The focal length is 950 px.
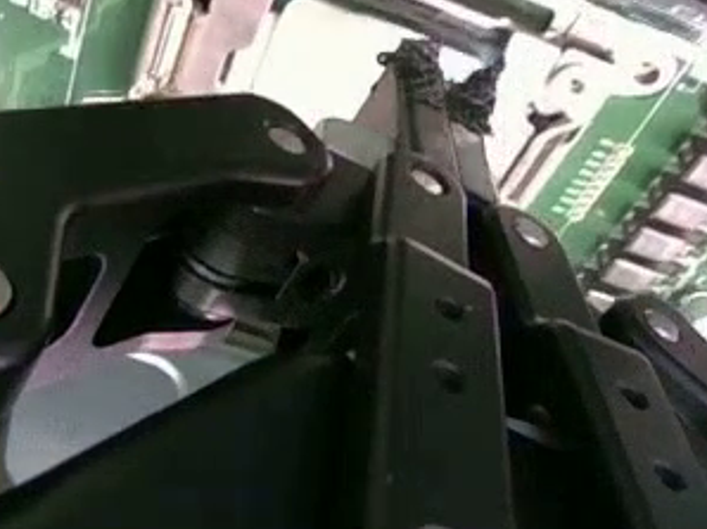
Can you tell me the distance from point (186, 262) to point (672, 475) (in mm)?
56

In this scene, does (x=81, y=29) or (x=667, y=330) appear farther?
(x=81, y=29)

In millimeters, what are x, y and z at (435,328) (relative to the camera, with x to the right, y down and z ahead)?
(8, 6, 88)

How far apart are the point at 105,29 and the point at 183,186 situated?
0.095 m

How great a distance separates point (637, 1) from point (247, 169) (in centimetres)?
9.2

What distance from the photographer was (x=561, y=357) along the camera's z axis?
97 millimetres

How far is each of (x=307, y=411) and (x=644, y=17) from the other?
11.3 cm

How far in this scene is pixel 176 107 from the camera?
0.348 feet

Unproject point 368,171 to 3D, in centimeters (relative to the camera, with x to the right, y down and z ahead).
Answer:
(0.2, -1.2, 12.3)

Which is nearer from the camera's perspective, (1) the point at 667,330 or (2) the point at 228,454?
(2) the point at 228,454

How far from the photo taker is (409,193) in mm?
114

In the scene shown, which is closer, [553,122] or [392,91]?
[392,91]

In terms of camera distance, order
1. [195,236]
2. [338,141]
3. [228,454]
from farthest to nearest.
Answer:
[338,141], [195,236], [228,454]

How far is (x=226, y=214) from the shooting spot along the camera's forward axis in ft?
0.342

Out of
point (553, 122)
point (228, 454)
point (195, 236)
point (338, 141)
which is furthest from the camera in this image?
point (553, 122)

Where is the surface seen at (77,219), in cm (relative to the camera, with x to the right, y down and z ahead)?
(-2.5, -0.4, 8.6)

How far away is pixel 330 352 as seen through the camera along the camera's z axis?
9.2 cm

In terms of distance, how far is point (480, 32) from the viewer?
16.4 cm

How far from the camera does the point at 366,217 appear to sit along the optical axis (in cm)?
11.2

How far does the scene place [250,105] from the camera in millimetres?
114

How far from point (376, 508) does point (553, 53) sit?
0.119 meters

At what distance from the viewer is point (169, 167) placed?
9.6 cm

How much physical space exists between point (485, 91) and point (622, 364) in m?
0.072
